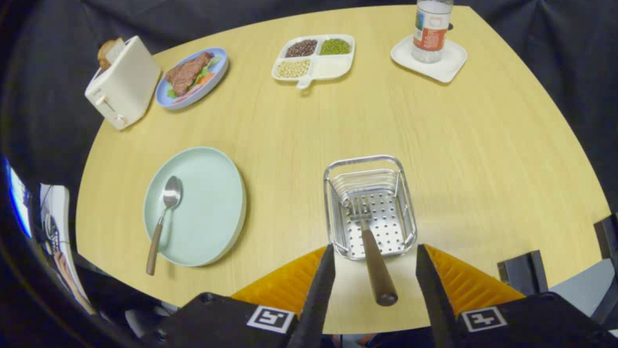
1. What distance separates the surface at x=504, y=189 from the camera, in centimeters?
25.6 centimeters
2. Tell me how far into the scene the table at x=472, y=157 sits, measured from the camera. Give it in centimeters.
29.0 centimeters
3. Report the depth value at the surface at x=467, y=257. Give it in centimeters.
23.7 centimeters
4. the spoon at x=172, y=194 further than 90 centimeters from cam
no
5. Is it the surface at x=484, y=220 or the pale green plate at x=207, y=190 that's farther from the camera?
the pale green plate at x=207, y=190
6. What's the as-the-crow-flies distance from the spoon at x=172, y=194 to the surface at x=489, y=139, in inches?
19.9 inches
